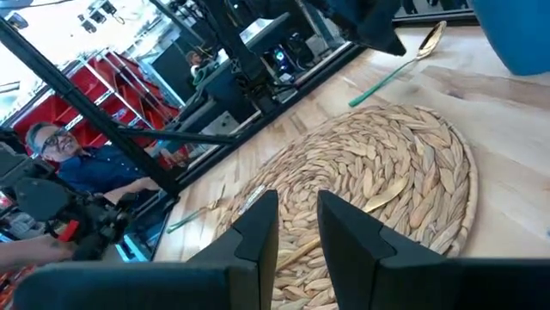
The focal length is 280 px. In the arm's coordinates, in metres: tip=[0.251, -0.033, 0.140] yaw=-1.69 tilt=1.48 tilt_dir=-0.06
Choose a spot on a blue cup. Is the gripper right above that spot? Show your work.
Blue cup: at (514, 20)
Spot straight below the gripper: below the picture
Offset right in the picture: about 0.216 m
Offset up in the picture: about 0.210 m
Picture right, in the arm's axes = (cos(yaw), sin(yaw)) = (cos(-1.69), sin(-1.69)) = (-0.119, -0.993)
Picture up, in the arm's axes = (-sin(yaw), cos(yaw)) = (0.993, -0.119)
Move = offset right * picture right + offset up * picture up = 0.216 * (-0.119, -0.993) + 0.210 * (0.993, -0.119) = (0.183, -0.239) m
New position = tip + move = (0.251, -0.033) + (0.183, -0.239) = (0.434, -0.272) m
Distance to move = sqrt(0.183^2 + (-0.239)^2) = 0.301 m
Lined up (within 0.02 m)? 0.301 >= 0.02, so no
